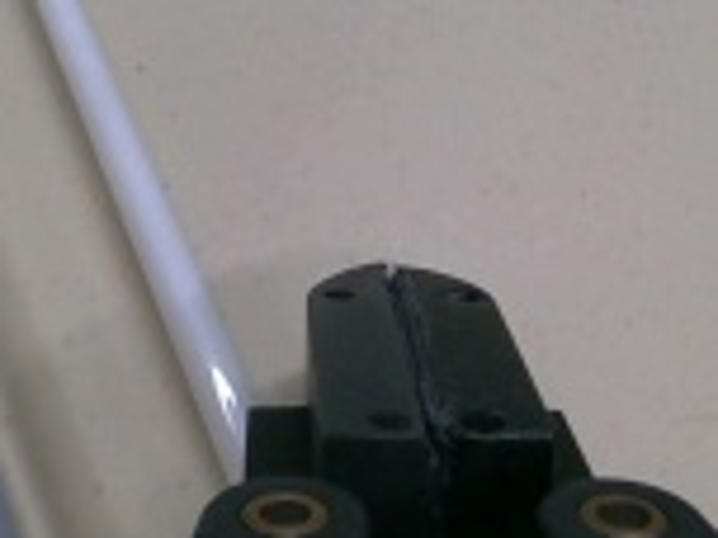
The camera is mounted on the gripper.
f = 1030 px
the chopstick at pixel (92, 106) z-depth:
11.8 centimeters
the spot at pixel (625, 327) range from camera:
12.5 centimeters
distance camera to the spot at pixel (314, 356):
8.8 centimeters
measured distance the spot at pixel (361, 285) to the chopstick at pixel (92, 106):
3.8 centimeters
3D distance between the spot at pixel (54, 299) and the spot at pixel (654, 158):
7.8 centimeters
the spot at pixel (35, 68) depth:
12.0 centimeters
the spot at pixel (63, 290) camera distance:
10.9 centimeters
